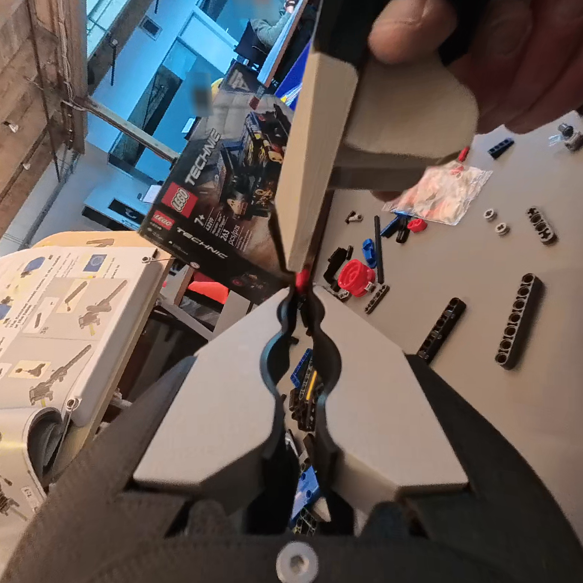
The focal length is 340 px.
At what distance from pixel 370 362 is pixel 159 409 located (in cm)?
5.4

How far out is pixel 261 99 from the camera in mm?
494

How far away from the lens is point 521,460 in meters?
0.063

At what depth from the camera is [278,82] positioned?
8.865ft

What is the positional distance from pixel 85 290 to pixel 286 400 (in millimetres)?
293

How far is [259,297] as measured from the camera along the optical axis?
44.4 centimetres

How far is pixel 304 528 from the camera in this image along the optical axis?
0.239 meters

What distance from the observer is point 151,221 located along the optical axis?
1.224ft

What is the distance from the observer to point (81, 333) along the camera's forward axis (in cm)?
40.1

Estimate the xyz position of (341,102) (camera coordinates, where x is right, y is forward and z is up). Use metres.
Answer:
(0.015, 0.108, 0.055)

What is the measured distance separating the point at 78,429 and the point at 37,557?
348 millimetres

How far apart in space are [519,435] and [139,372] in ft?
4.845

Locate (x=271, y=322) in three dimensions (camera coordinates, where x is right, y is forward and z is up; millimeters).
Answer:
(-6, 108, -11)

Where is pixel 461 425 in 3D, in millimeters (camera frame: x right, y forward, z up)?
(37, 71, -29)

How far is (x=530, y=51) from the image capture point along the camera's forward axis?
128mm

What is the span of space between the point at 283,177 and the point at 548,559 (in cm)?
11.9

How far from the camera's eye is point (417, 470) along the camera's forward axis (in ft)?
0.202
